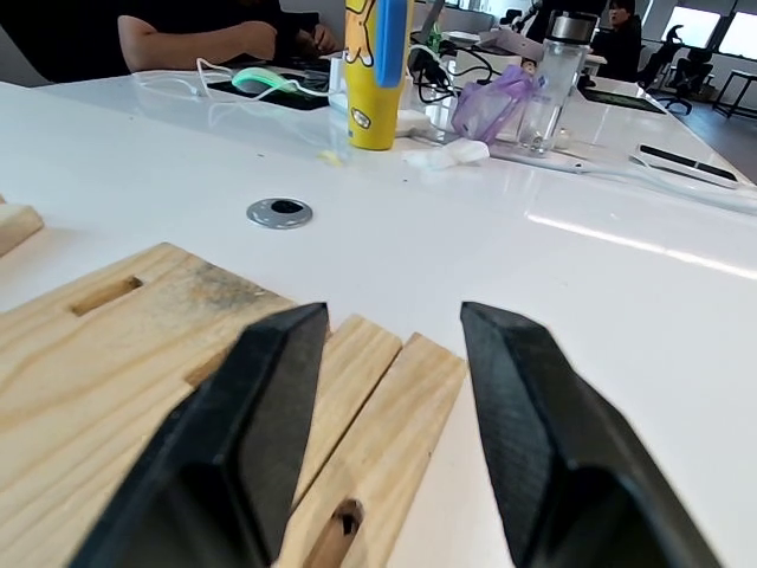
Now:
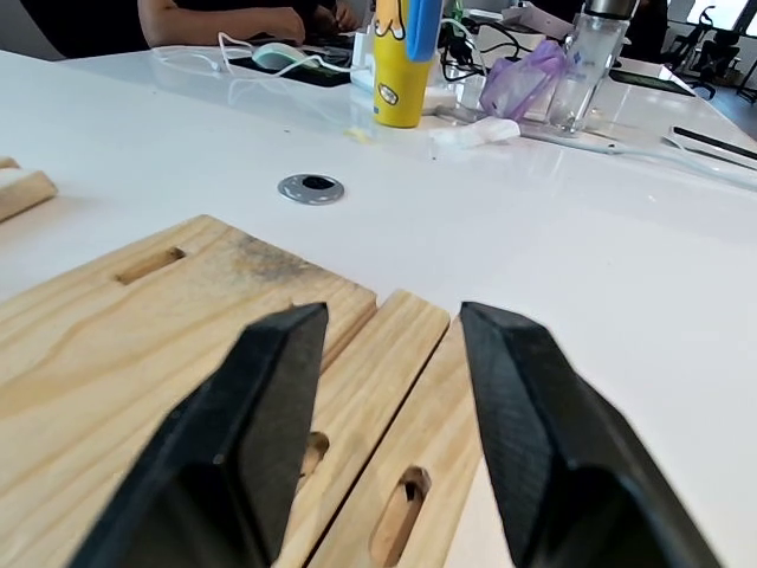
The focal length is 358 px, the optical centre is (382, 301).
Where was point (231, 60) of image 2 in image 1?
[210, 85]
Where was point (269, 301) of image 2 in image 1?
[220, 330]
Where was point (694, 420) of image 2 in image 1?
hidden
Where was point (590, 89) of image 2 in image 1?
[556, 110]
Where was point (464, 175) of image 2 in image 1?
[433, 197]
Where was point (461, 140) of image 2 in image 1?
[432, 162]
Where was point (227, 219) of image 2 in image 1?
[192, 245]
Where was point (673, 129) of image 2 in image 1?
[640, 147]
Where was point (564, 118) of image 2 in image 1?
[531, 139]
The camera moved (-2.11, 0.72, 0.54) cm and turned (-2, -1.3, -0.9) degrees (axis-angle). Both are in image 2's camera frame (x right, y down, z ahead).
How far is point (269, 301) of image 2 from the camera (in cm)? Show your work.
Match in image 1: (220, 330)
Lens distortion: small
Corrected for the turn = (220, 330) rotated by (2, 1.3, 0.9) degrees = (230, 315)
Disparity in x = 230 - 269 = -39 px
Pixels from centre = 230 - 382 = -152 px
Depth = (focal length × move right - pixels from centre × move ahead) / disparity = (358 × (-2.11) - (-152) × 0.54) / (-39) = (-755.38 - (-82.08)) / (-39) = -673.3 / (-39) = 17.3 cm
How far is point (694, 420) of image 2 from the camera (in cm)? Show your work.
Match in image 1: hidden, so can't triangulate
Estimated depth ≈ 17.8 cm
